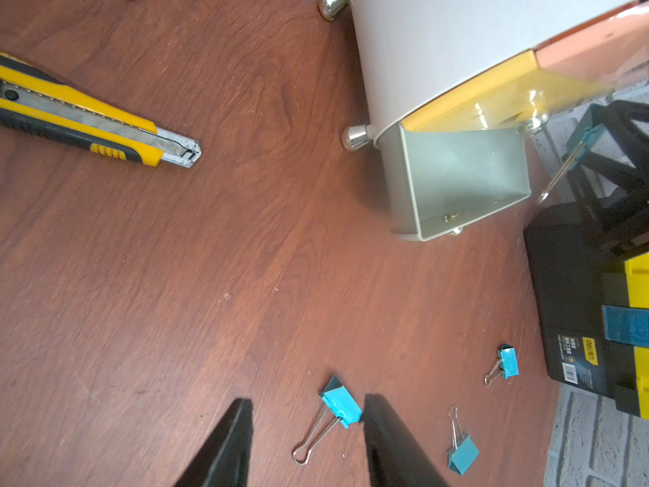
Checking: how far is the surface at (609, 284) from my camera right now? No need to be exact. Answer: approx. 46 cm
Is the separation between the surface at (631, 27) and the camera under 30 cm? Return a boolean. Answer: true
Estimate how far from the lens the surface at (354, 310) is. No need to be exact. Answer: approx. 30 cm
